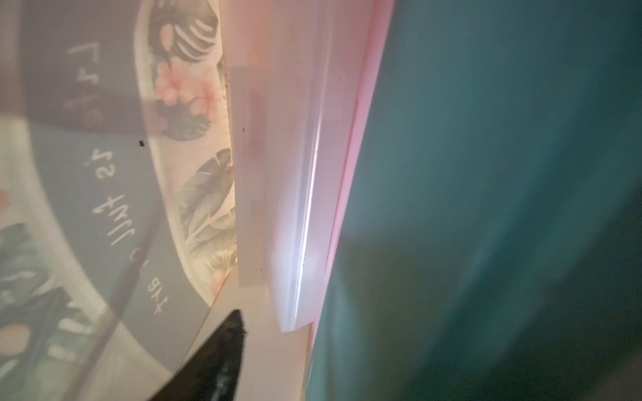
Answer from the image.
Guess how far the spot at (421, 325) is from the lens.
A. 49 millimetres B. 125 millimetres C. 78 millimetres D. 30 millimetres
C. 78 millimetres
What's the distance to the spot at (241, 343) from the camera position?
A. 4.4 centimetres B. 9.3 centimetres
B. 9.3 centimetres
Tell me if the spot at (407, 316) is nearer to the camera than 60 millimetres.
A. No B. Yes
A. No
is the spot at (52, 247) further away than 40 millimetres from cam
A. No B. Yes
B. Yes
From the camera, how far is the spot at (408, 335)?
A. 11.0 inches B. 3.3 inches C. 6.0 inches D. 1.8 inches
B. 3.3 inches
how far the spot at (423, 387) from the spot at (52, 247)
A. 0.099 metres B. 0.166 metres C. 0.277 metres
B. 0.166 metres
